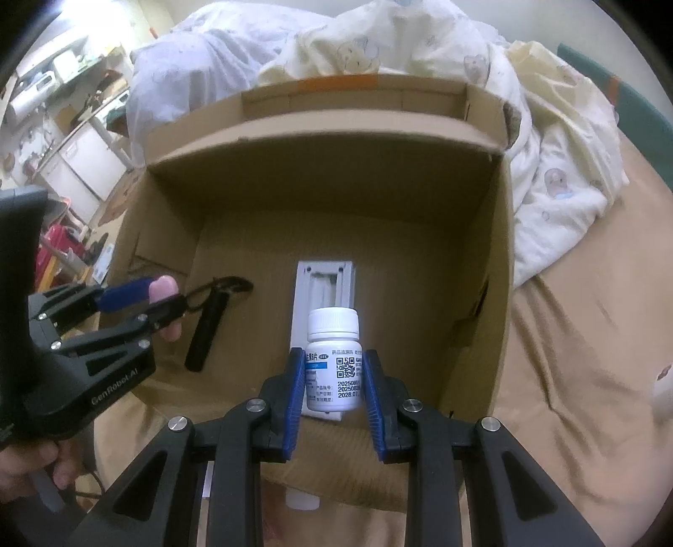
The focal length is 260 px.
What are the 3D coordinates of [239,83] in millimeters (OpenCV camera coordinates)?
(-205, -448, 394)

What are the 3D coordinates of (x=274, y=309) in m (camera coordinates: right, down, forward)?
(-0.053, 0.016, 0.223)

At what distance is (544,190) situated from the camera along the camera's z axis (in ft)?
0.666

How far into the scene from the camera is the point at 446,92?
0.200 m

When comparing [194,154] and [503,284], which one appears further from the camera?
[194,154]

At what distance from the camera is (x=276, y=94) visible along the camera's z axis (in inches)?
9.97

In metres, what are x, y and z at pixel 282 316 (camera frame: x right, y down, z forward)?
(-0.046, 0.021, 0.219)

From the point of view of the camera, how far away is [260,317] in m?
0.224

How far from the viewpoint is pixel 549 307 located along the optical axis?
0.595ft

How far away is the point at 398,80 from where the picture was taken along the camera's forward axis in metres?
0.210

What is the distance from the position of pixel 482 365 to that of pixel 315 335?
0.080 metres

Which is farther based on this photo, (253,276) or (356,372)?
(253,276)

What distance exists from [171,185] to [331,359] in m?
0.228

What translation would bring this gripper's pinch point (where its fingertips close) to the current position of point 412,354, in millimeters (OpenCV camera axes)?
(57, 11, 56)

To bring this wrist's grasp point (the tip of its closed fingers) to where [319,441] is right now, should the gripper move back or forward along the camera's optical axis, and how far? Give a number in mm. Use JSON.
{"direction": "forward", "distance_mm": 21}

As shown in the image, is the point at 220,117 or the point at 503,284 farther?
the point at 220,117

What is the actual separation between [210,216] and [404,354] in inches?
9.79

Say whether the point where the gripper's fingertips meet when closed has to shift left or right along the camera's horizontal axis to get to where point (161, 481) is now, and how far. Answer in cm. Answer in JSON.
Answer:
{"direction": "left", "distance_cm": 4.4}

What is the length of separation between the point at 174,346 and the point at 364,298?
208 millimetres

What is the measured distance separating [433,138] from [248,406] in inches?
5.64

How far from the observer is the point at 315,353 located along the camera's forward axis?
10.9 cm

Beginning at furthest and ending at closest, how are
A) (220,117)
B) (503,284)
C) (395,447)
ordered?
1. (220,117)
2. (503,284)
3. (395,447)

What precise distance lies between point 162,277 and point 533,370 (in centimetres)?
31.7

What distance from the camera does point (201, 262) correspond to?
255 millimetres

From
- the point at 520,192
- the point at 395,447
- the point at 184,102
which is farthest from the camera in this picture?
the point at 184,102

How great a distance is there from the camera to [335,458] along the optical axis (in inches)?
5.14

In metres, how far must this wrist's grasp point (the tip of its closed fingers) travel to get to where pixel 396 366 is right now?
0.076
